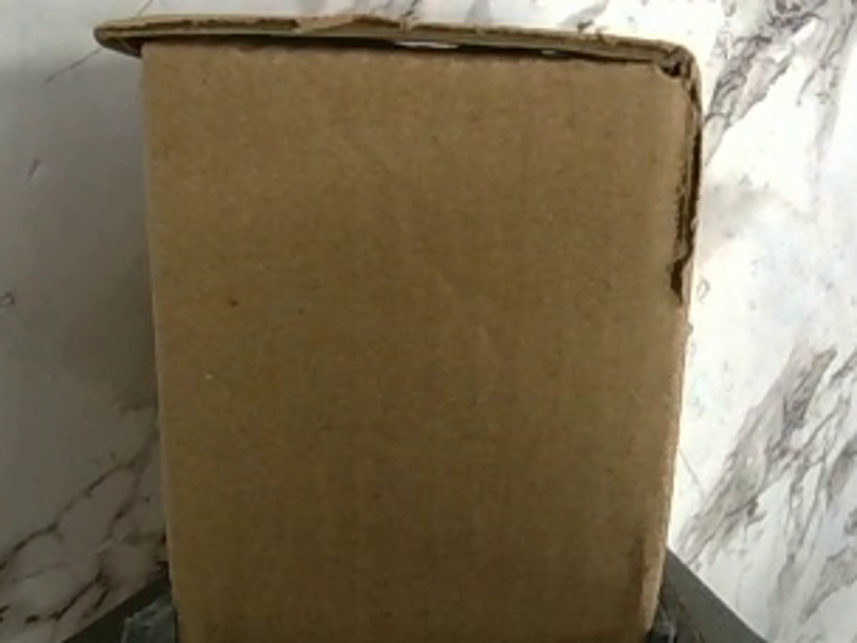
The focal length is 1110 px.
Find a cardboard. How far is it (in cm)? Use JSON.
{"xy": [424, 227], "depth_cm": 9.8}
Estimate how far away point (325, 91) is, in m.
0.095
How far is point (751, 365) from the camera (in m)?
0.323
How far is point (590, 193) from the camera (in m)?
0.096
